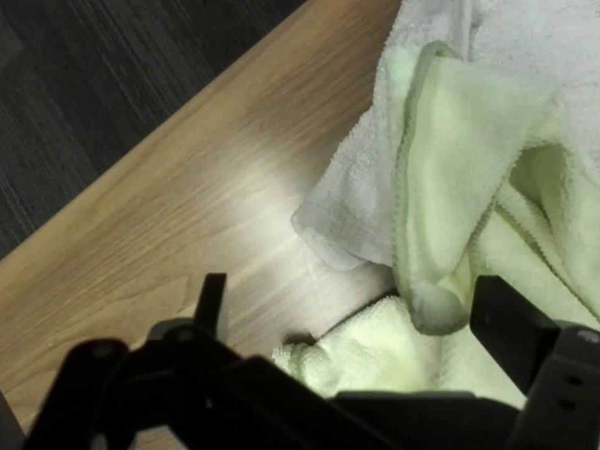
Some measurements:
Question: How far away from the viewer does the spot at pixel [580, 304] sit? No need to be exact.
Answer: Approximately 20 cm

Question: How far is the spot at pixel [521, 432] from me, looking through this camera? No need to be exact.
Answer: Approximately 8 cm

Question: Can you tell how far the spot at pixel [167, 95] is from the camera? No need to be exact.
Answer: Approximately 104 cm

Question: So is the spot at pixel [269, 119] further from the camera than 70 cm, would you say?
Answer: No

